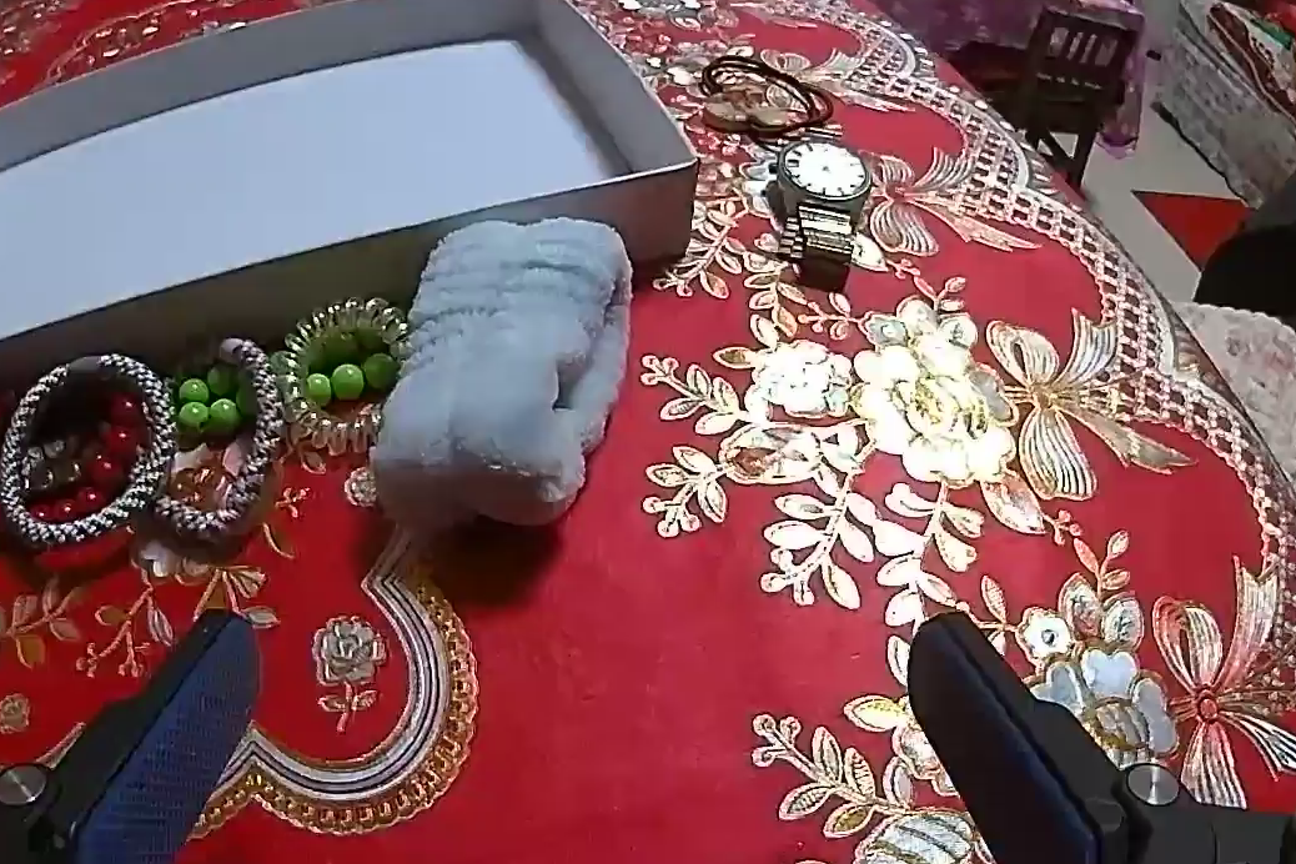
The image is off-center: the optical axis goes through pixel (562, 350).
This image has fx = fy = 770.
Suppose the camera sits at the origin with axes x forward, y left, z up. Where, in inches, is the metal wristwatch?
(10.1, -3.5, 3.2)

